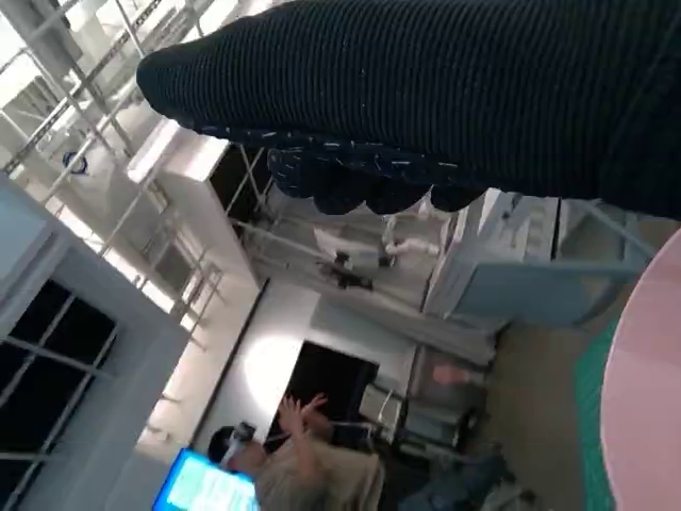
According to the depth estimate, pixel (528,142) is 0.070 m from the camera.
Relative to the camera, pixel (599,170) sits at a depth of 0.068 m.
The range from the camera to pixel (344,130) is 0.081 m.
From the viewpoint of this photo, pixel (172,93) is 0.091 m away.
